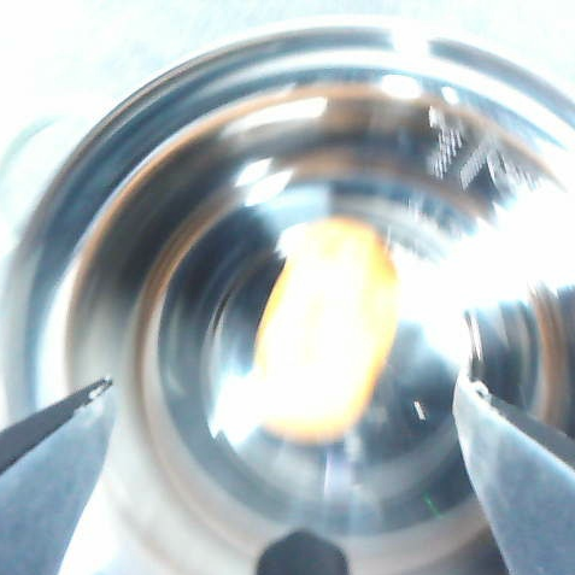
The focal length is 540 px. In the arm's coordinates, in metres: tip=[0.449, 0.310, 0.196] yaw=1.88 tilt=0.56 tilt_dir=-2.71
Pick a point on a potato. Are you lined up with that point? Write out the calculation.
Potato: pixel (324, 332)
Spot straight below the gripper: (310, 392)
Gap right in the picture: about 0.006 m
Gap up in the picture: about 0.026 m
Picture right, in the arm's axes = (cos(yaw), sin(yaw)) = (cos(1.88), sin(1.88)) = (-0.304, 0.953)
Picture up, in the arm's axes = (-sin(yaw), cos(yaw)) = (-0.953, -0.304)
Move = gap right * picture right + gap up * picture up = 0.006 * (-0.304, 0.953) + 0.026 * (-0.953, -0.304) = (-0.027, -0.002) m
Target = tip + move = (0.449, 0.310) + (-0.027, -0.002) = (0.422, 0.308) m
Distance to move = sqrt((-0.027)^2 + (-0.002)^2) = 0.027 m
Lined up (within 0.02 m)? 0.027 >= 0.02, so no
